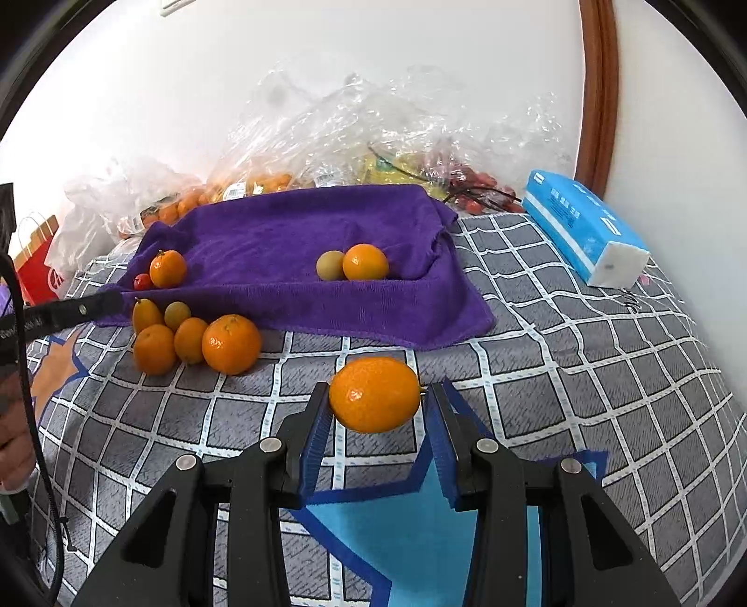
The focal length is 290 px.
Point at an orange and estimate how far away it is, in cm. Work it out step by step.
Pixel: (374, 392)
Opposite edges: (328, 395), (419, 395)
Span in the image = 419 − 328 = 91 px
Physical span ≈ 3.5 cm
Distance = focal length × physical span / span in the image = 290 × 3.5 / 91 = 11.2 cm
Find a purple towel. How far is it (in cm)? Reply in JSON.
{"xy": [250, 253], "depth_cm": 28.4}
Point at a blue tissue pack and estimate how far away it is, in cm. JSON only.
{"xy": [597, 243], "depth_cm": 19.7}
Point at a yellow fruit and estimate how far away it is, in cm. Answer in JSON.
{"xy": [177, 313], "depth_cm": 18.3}
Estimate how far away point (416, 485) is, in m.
0.120
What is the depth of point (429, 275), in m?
0.203
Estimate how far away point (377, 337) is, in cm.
18.8
